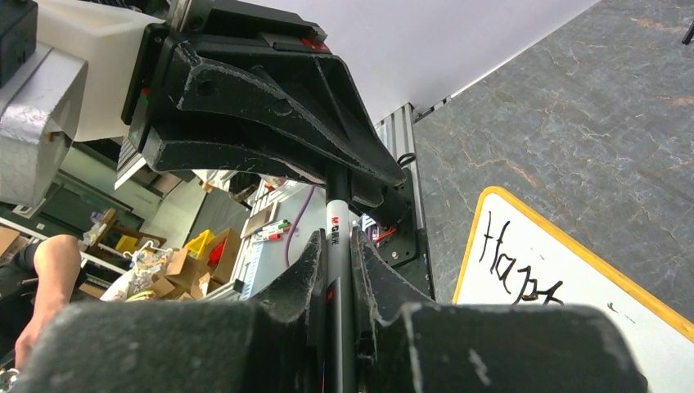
> So how far away from us is the spot at pixel (304, 281) in this picture? No need to be exact. Spell it out.
Ninety millimetres
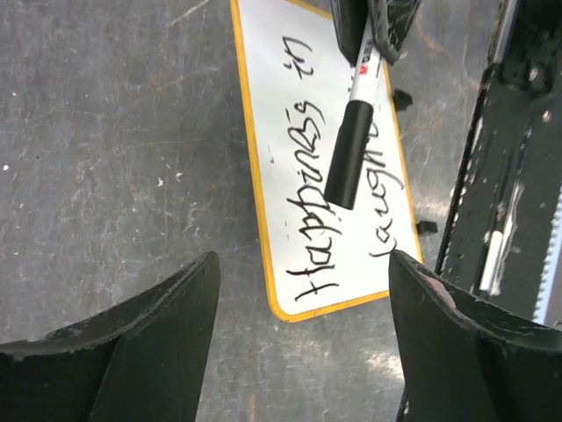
> So how far away from us is the spot at pixel (87, 324) in this picture? No need to be exact. Spell it out.
Eighty-seven millimetres
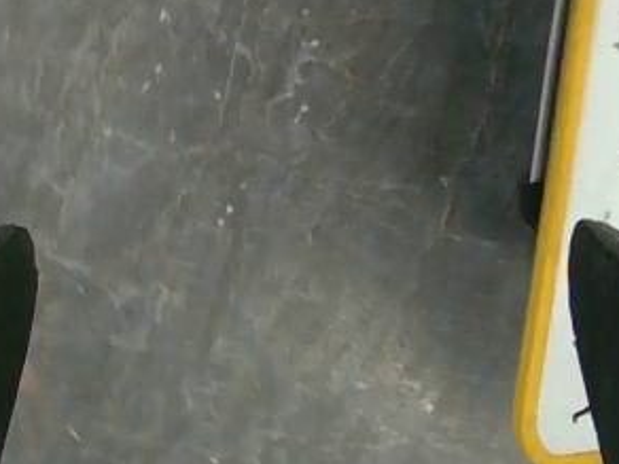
> So how far away from us is the spot at pixel (295, 58) in this picture? No need to be exact. Spell it out.
Four hundred thirty-six millimetres
